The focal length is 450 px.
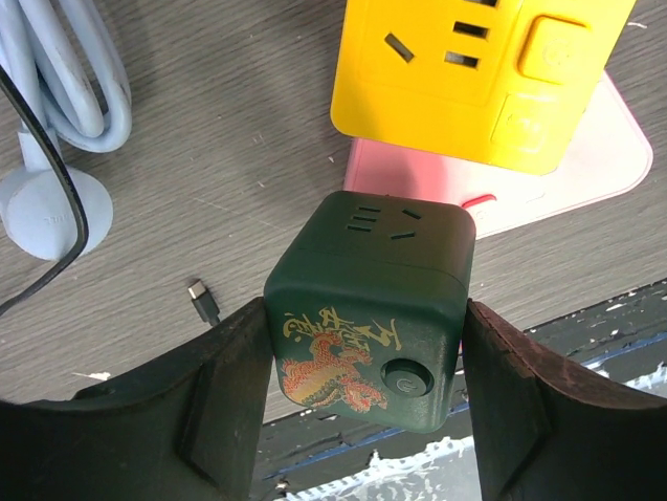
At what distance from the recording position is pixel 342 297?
0.390ft

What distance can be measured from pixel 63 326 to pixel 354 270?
8.04 inches

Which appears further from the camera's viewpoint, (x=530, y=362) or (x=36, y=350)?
(x=36, y=350)

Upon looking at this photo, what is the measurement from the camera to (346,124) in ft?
0.362

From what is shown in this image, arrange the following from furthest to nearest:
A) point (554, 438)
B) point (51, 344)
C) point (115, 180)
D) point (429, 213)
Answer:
point (51, 344) > point (115, 180) > point (429, 213) > point (554, 438)

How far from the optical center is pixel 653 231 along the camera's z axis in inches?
9.99

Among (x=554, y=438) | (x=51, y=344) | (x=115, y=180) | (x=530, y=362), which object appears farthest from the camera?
(x=51, y=344)

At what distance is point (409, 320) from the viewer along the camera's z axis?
11.5cm

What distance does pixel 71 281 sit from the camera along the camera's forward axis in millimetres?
238

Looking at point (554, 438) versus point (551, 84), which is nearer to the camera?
point (554, 438)

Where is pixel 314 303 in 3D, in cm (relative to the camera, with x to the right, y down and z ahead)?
(-0.5, 1.4, 12.2)

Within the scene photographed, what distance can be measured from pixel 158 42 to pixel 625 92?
203 mm

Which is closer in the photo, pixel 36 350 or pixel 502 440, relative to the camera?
pixel 502 440

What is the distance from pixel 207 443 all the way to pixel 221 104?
0.140 m

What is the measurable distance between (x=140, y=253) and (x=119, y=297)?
33 millimetres

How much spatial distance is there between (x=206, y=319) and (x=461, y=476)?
30.5 cm

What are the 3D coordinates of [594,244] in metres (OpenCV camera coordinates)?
(0.156, -0.003, 0.256)

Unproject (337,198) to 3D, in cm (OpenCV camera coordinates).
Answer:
(0.2, -1.8, 15.7)

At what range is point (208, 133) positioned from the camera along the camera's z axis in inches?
7.76

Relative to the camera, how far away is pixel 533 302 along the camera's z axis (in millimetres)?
282

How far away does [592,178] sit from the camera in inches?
6.75

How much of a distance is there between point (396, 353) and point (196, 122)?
0.131 meters

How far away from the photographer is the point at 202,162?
0.672 ft
